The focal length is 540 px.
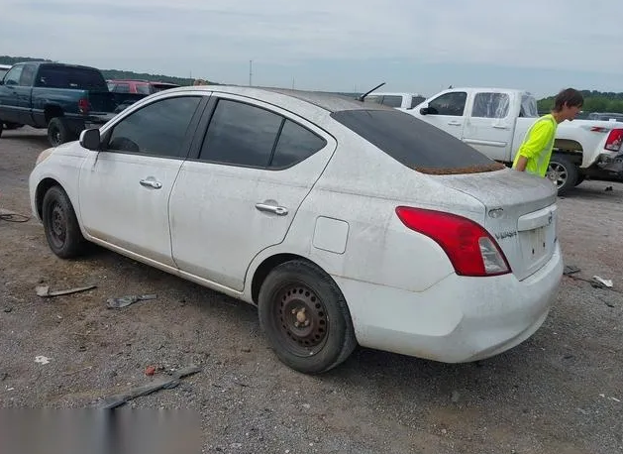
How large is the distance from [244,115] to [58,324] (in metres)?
1.93

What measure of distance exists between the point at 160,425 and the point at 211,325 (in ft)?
3.85

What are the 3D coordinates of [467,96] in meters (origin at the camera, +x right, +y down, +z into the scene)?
(3.32, -2.76, 11.52)

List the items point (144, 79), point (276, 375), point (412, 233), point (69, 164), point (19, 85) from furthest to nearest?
1. point (144, 79)
2. point (19, 85)
3. point (69, 164)
4. point (276, 375)
5. point (412, 233)

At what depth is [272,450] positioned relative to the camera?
2590 millimetres

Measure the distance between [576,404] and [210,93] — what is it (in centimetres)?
309

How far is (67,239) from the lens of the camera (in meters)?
4.82

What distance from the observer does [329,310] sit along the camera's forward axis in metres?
3.03

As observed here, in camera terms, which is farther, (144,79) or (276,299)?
(144,79)

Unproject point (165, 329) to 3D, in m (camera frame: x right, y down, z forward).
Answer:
(-1.01, 0.71, 3.78)

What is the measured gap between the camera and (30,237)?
5.63m

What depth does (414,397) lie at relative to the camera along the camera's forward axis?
313 centimetres

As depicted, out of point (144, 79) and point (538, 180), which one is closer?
point (538, 180)

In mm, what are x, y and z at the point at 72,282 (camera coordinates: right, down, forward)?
(-1979, 456, 4509)

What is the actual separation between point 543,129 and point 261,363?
3.29 meters

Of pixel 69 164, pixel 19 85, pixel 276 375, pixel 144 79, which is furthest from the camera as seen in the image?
pixel 144 79

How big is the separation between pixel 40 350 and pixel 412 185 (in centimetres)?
250

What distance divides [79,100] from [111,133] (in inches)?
306

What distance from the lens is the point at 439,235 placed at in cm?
267

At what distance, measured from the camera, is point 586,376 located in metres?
3.49

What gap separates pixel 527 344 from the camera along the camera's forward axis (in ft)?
12.7

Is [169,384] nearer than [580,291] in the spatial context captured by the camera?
Yes

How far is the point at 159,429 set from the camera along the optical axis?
2725 mm
